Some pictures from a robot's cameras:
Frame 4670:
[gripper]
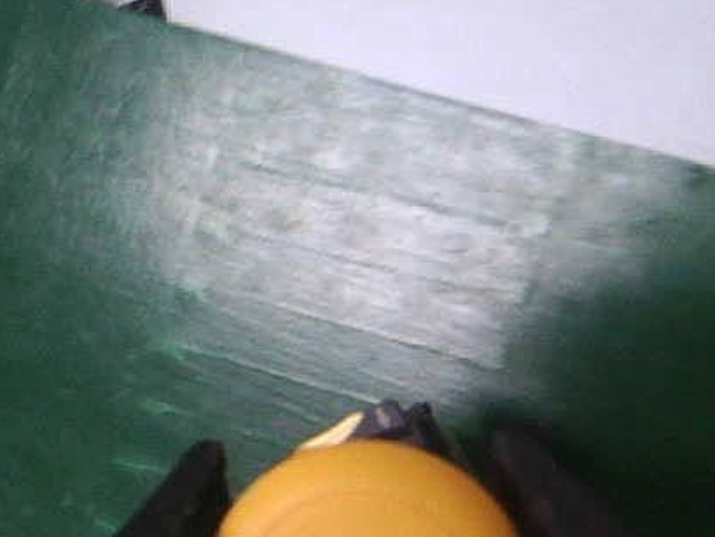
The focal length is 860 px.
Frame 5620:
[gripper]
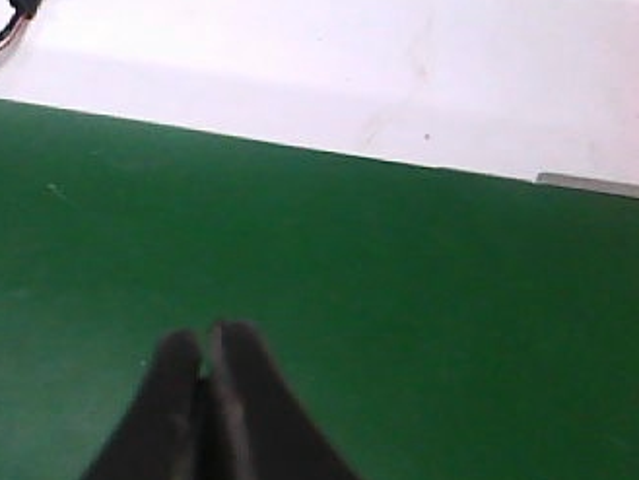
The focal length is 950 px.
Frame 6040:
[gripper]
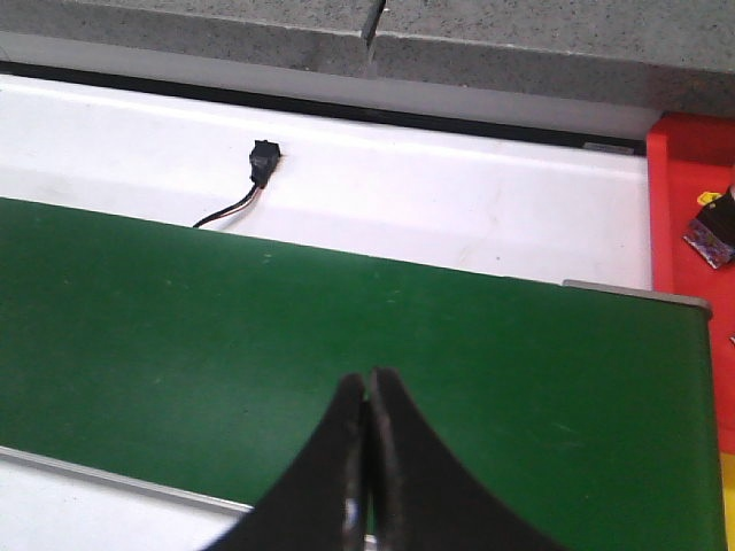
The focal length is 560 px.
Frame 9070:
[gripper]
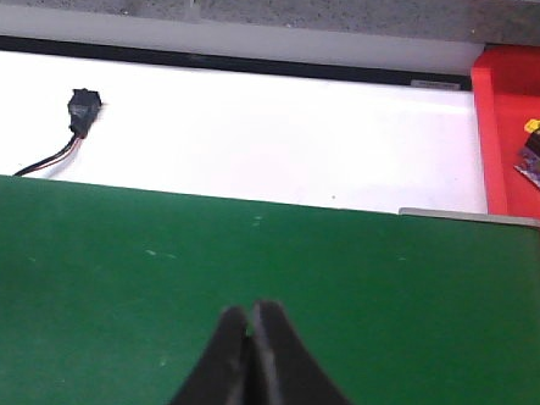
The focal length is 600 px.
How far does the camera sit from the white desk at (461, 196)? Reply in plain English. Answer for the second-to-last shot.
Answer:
Looking through the camera, the white desk at (461, 196) is about 44.0 centimeters away.
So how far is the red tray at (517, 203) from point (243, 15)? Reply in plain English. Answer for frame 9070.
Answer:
The direct distance between the red tray at (517, 203) and point (243, 15) works out to 23.2 centimeters.
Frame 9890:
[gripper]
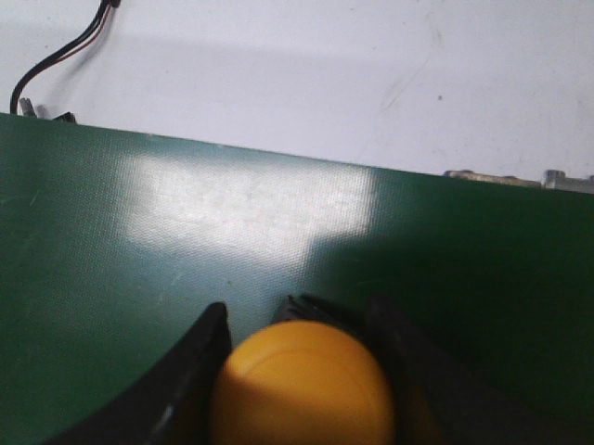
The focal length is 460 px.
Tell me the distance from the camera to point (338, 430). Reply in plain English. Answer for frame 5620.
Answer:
Measured from the camera, point (338, 430) is 29.1 centimeters away.
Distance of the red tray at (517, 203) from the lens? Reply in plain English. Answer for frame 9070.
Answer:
The picture puts the red tray at (517, 203) at a depth of 41.6 centimeters.
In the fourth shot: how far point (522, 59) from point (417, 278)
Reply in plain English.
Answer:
The segment joining point (522, 59) and point (417, 278) has a length of 22.5 centimeters.
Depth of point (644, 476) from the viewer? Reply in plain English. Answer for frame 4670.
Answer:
Point (644, 476) is at a depth of 17.3 centimeters.
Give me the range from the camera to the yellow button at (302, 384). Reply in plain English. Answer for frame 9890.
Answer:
The range from the camera to the yellow button at (302, 384) is 8.7 centimeters.
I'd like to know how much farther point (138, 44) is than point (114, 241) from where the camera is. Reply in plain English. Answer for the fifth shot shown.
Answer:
Subtracting the depth of point (114, 241) from that of point (138, 44) gives 8.9 centimeters.
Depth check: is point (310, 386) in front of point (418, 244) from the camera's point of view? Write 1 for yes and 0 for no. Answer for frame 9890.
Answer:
1
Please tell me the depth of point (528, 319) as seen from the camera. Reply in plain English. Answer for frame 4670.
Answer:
The camera sees point (528, 319) at a depth of 18.1 centimeters.
